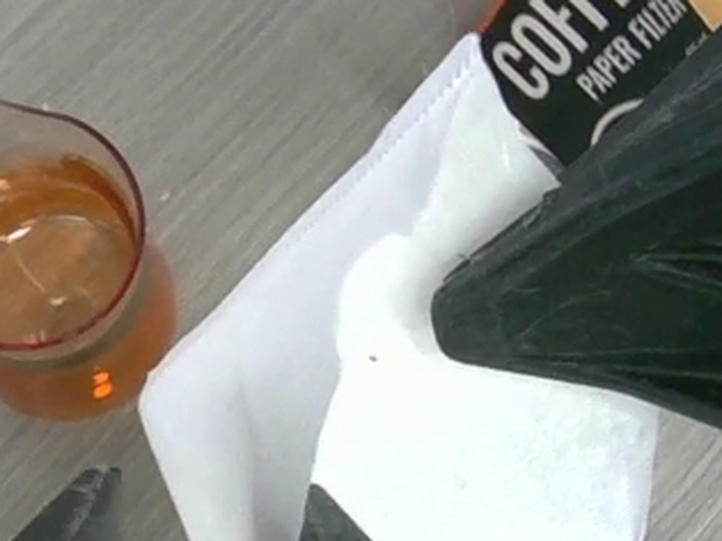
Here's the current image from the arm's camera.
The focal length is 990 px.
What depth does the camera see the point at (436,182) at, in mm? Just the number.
143

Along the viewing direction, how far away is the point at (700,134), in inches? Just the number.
4.7

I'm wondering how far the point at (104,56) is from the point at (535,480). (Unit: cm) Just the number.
32.2

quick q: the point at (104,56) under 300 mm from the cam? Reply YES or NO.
NO

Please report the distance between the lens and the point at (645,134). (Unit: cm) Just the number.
13.1

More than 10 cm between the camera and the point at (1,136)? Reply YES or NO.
YES

